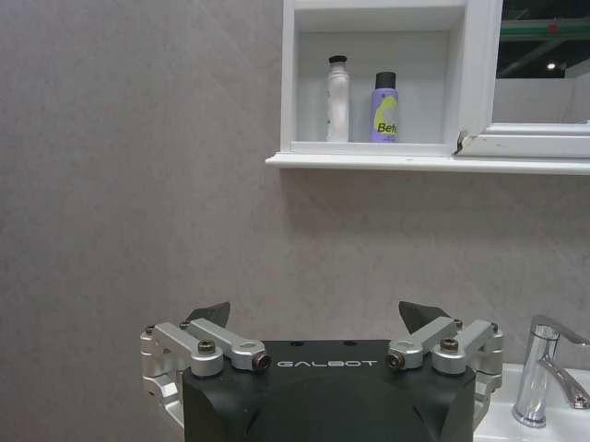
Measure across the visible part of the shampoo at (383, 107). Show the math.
True span ≈ 4.2 cm
Endpoints: (371, 107), (397, 107)
Span in pixels = 397 − 371 = 26 px
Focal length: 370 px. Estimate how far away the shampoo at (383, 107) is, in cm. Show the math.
Distance from the camera = focal length × true span ÷ span in pixels = 370 × 4.2 ÷ 26 = 59.8 cm
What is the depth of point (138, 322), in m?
0.788
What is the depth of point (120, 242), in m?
0.768
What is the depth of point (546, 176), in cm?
62.9
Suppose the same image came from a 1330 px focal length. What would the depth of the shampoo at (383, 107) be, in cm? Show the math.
Distance from the camera = focal length × true span ÷ span in pixels = 1330 × 4.2 ÷ 26 = 214.8 cm
